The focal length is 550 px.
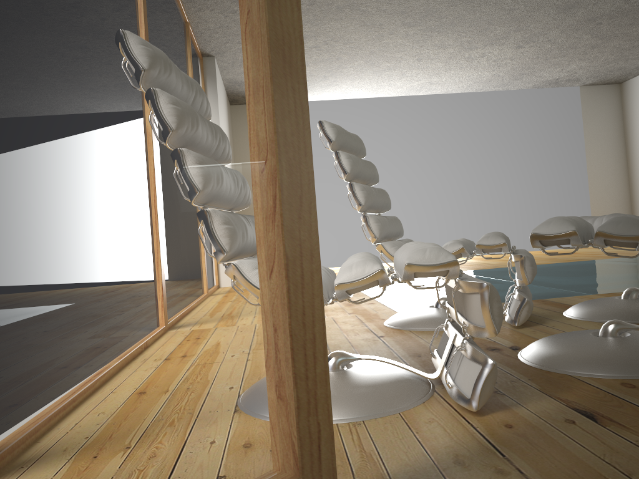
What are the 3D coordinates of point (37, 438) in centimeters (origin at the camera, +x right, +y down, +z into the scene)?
(-27, 21, 53)

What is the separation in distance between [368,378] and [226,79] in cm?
94

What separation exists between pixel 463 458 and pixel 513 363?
743 millimetres

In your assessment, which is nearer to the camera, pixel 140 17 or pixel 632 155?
pixel 140 17

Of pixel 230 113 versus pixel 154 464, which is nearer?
pixel 154 464

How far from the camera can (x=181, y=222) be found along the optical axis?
0.68 metres

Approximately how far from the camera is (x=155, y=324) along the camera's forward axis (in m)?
0.64

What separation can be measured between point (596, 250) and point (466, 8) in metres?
3.92

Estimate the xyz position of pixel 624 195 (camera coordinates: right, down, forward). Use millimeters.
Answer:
(4649, -418, 8436)

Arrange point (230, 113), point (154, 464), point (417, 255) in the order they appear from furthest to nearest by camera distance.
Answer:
point (417, 255), point (230, 113), point (154, 464)

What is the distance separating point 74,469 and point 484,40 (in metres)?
6.27

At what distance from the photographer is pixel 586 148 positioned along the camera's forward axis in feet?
27.6

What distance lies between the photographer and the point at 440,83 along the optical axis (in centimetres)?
765

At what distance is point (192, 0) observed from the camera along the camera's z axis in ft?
2.36

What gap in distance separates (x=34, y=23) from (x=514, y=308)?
6.88ft

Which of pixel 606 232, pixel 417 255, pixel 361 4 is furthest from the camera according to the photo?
pixel 361 4

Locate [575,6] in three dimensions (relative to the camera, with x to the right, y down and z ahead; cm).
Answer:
(243, -206, 527)

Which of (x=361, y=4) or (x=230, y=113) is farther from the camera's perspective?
(x=361, y=4)

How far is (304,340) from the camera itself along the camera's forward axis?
81 centimetres

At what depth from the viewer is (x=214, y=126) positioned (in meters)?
0.73

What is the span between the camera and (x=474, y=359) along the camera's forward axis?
1275mm

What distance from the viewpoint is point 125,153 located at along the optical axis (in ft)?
2.06

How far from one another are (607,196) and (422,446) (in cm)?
847
